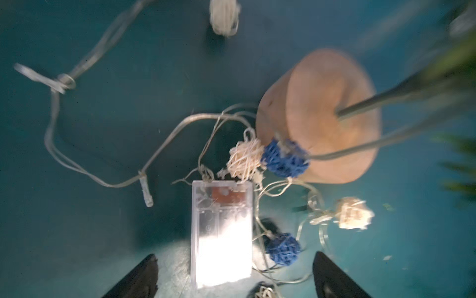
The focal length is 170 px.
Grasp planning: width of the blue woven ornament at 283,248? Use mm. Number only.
28
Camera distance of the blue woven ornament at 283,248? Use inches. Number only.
6.0
